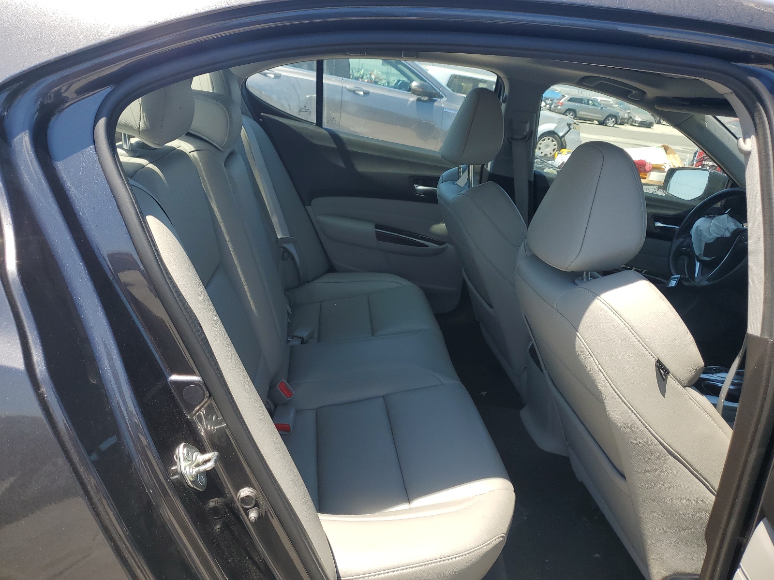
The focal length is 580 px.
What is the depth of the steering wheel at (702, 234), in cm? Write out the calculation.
Edges: (714, 193), (714, 285)
Physical span ≈ 31.3 cm
Span in pixels = 285 − 193 = 92 px
Depth = focal length × physical span ÷ span in pixels = 580 × 31.3 ÷ 92 = 197.3 cm
